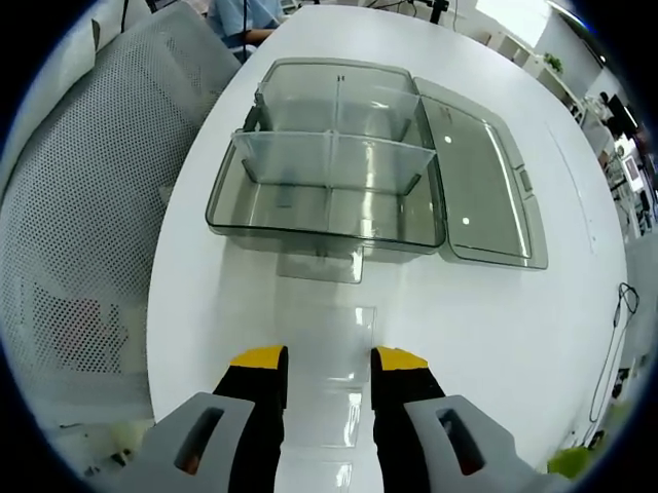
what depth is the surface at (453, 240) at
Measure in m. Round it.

0.11 m

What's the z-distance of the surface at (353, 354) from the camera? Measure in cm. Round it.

12 cm

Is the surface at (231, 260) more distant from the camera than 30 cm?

no

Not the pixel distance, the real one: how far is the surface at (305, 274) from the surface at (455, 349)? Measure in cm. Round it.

12 cm

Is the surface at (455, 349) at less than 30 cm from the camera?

yes

